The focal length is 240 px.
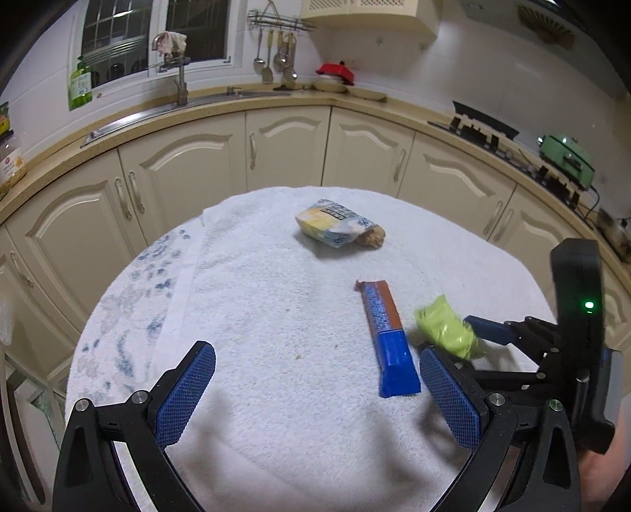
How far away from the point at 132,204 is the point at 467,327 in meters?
0.859

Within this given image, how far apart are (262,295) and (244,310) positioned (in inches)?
0.93

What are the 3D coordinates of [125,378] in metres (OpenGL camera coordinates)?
(-0.167, -0.091, -0.158)

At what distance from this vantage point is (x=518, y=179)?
1.899 feet

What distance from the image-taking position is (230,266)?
260 mm

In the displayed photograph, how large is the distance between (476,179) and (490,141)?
0.269 meters

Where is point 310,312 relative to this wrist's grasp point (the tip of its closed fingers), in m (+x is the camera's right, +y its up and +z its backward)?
(-0.005, 0.000, -0.102)

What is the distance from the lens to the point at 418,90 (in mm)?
1095

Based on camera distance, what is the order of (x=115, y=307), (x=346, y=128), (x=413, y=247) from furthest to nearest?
(x=346, y=128) → (x=413, y=247) → (x=115, y=307)

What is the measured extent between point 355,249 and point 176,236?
228mm

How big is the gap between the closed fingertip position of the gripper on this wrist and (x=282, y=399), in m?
0.078

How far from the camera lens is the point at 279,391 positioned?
179mm

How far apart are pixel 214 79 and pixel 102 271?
1.101 meters

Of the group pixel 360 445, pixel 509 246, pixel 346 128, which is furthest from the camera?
pixel 346 128

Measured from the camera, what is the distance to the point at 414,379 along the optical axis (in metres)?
0.176

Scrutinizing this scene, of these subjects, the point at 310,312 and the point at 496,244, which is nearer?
the point at 310,312

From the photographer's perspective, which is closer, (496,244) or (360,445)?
(360,445)

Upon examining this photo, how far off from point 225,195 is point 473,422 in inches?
37.62

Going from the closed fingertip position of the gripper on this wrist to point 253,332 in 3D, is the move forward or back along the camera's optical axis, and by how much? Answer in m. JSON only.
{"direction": "forward", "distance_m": 0.080}

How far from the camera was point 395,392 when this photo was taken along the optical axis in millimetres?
175

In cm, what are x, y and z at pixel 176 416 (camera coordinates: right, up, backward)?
(-4.7, -4.8, -6.5)

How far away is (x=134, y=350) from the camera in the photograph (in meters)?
0.178

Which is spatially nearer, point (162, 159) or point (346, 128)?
point (162, 159)

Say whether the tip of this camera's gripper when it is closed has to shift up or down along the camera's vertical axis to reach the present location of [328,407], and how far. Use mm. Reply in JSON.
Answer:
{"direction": "down", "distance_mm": 66}

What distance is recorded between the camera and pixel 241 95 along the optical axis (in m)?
0.821

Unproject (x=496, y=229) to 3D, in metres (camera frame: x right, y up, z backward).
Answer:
(0.644, 0.162, -0.727)

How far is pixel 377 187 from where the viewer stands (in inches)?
40.01
